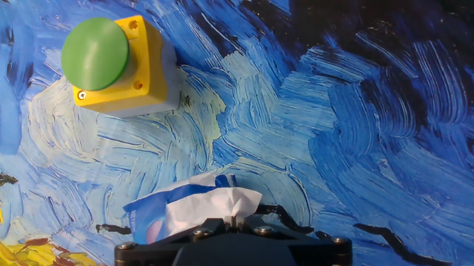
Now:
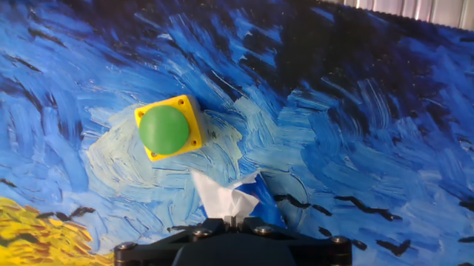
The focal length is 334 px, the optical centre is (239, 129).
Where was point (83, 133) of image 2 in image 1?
[31, 79]
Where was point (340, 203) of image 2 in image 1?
[363, 237]
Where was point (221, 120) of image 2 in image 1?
[200, 80]
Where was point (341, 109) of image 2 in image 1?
[382, 83]
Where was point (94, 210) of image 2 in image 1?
[16, 180]
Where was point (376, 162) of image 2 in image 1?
[435, 176]
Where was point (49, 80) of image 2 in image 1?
[15, 12]
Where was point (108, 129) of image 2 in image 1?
[59, 77]
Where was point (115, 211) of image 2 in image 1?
[39, 187]
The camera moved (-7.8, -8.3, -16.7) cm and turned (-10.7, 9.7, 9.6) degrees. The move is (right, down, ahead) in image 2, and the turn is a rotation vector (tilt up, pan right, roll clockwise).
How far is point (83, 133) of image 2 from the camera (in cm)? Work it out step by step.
Same point in image 1: (31, 79)
Lens distortion: small
With the camera's turn undone = (31, 79) rotated by (10.7, -9.7, -9.6) degrees = (-81, 49)
Shift in x = -81 − 83 = -164 px
Pixels from centre = -81 − 239 = -320 px
Depth = (focal length × move right − pixels from centre × move ahead) / shift = (334 × (-7.8) − (-320) × (-16.7)) / (-164) = (-2605.2 − 5344) / (-164) = -7949.2 / (-164) = 48.5 cm
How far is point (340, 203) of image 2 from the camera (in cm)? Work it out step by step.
Same point in image 1: (363, 237)
Lens distortion: small
With the camera's turn undone = (363, 237) rotated by (10.7, -9.7, -9.6) degrees = (309, 152)
Shift in y = 152 − 203 = -51 px
Pixels from centre = 152 − 129 = 23 px
Depth = (focal length × move down − pixels from centre × move ahead) / shift = (334 × (-8.3) − 23 × (-16.7)) / (-51) = (-2772.2 − (-384.1)) / (-51) = -2388.1 / (-51) = 46.8 cm
